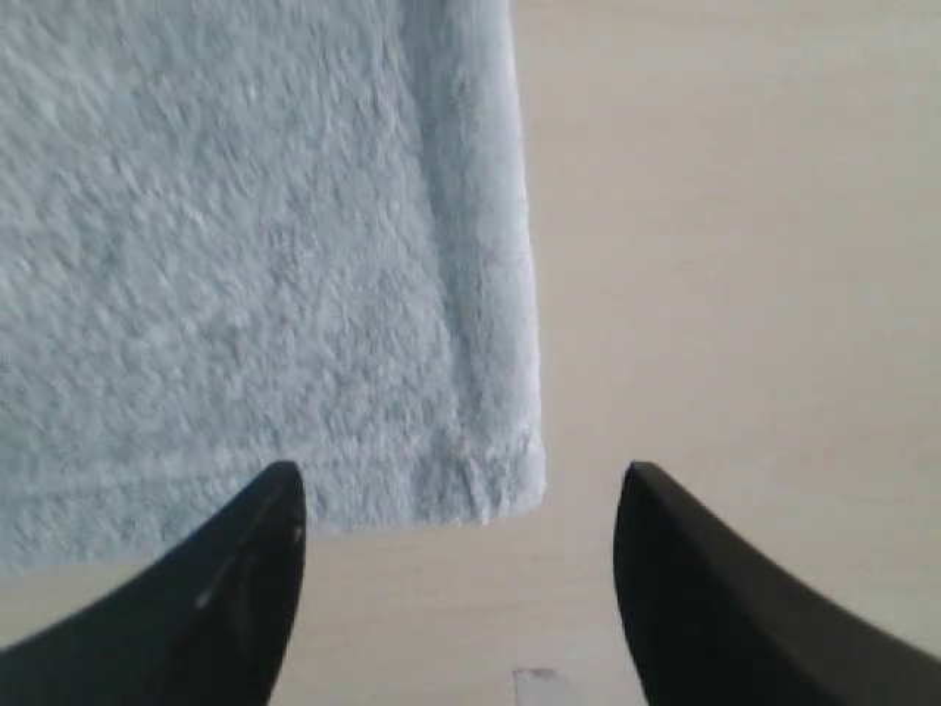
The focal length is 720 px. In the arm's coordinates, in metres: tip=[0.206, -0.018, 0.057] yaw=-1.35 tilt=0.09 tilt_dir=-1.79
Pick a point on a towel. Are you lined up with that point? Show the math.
Towel: at (266, 261)
Where the gripper would land: (442, 340)
Offset right in the image: about -0.041 m
Offset up in the image: about 0.021 m
Image right, in the arm's axes = (cos(yaw), sin(yaw)) = (cos(-1.35), sin(-1.35)) = (0.219, -0.976)
Image up, in the arm's axes = (-sin(yaw), cos(yaw)) = (0.976, 0.219)
Move = offset right * image right + offset up * image up = -0.041 * (0.219, -0.976) + 0.021 * (0.976, 0.219) = (0.012, 0.045) m
Goal = tip + move = (0.206, -0.018) + (0.012, 0.045) = (0.218, 0.027) m
Length of the move = sqrt(0.012^2 + 0.045^2) = 0.047 m
Lined up (within 0.02 m)? 0.047 >= 0.02, so no
